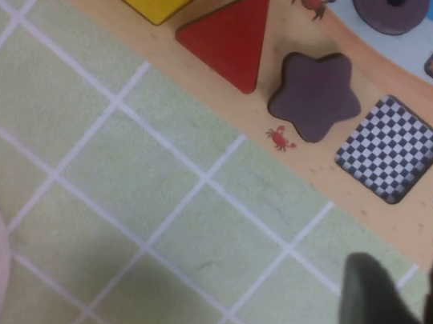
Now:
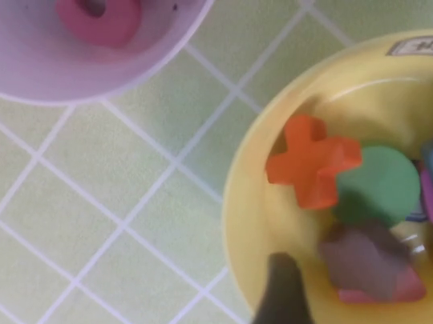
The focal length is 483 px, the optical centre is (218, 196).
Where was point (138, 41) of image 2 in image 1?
out of view
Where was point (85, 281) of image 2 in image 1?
out of view
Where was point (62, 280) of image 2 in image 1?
out of view
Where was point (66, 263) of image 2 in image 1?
out of view
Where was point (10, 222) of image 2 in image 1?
out of view
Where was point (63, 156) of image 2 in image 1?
out of view
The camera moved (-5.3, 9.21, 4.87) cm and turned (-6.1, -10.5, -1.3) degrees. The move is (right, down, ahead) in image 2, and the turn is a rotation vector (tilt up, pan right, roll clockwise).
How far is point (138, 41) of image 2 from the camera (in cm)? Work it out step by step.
Match in image 1: out of view, so can't triangulate
Depth by eye: about 19.2 cm
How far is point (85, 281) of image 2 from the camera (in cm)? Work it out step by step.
Match in image 1: out of view, so can't triangulate
Depth by eye: about 24.2 cm
